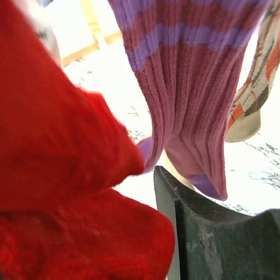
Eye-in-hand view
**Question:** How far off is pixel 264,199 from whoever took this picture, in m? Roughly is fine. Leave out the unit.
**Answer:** 0.32

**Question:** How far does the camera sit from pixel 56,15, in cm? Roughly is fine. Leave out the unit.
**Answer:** 62

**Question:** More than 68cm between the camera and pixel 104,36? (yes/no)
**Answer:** No

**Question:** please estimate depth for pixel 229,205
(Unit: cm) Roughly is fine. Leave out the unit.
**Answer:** 33

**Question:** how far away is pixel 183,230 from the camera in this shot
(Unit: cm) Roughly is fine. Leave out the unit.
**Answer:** 7

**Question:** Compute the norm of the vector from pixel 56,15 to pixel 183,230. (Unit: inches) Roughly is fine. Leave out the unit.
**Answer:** 28

